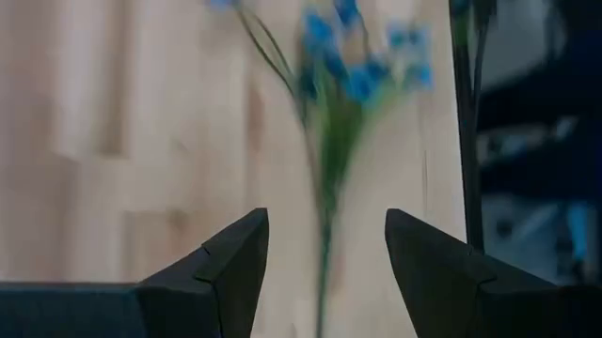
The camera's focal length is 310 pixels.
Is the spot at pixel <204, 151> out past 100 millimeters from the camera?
Yes.
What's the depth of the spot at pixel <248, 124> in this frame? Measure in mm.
About 266 millimeters.
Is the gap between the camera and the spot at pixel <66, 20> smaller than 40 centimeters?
Yes.
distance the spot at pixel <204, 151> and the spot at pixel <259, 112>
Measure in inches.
Roughly 2.3 inches.
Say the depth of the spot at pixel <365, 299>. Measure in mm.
The camera is 281 millimeters from the spot at pixel <365, 299>.
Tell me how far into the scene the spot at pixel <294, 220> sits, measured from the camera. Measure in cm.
It's 26.9 centimeters away.
